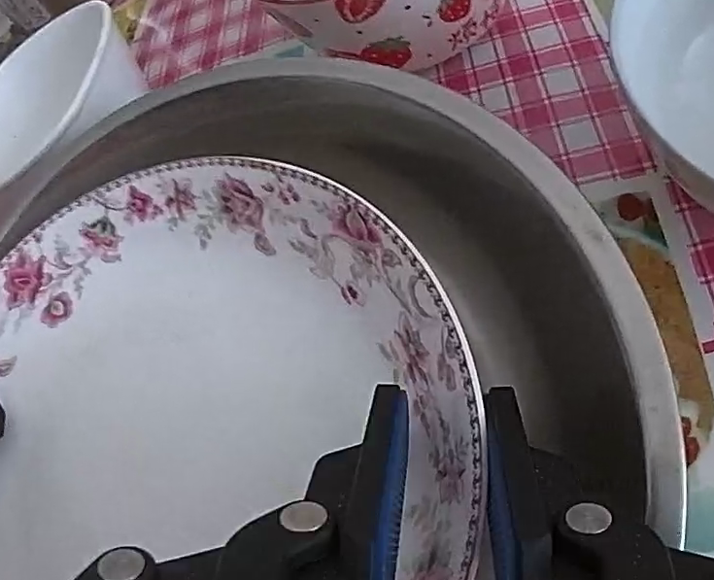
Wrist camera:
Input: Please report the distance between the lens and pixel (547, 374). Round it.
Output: 11 cm.
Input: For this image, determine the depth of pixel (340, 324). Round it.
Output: 15 cm.
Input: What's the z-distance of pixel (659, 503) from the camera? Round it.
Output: 9 cm.
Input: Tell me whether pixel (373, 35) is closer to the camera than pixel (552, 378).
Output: No.
